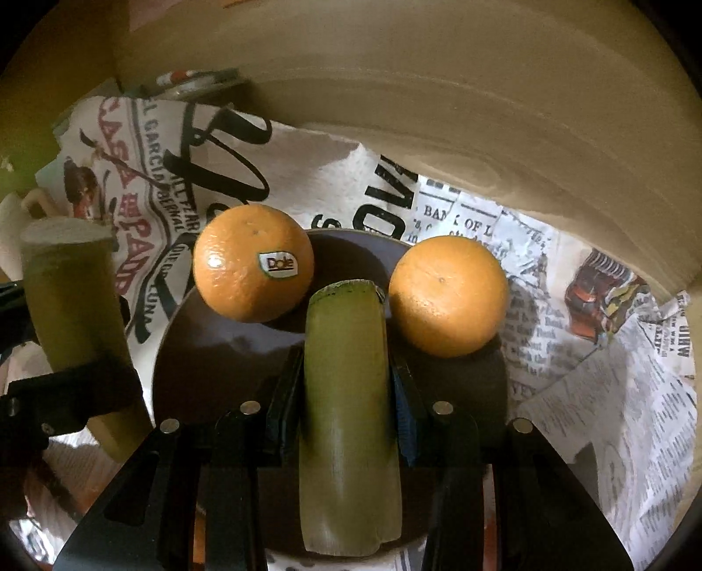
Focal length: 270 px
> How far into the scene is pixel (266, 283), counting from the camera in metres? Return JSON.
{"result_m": 0.120}
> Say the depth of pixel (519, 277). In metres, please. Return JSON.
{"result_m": 0.191}
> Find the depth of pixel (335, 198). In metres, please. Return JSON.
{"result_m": 0.200}
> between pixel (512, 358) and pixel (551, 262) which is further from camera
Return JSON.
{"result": "pixel (551, 262)"}
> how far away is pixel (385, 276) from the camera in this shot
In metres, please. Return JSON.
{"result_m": 0.173}
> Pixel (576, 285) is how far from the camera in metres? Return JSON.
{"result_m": 0.174}
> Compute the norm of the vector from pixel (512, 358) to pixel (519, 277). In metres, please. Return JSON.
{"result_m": 0.077}
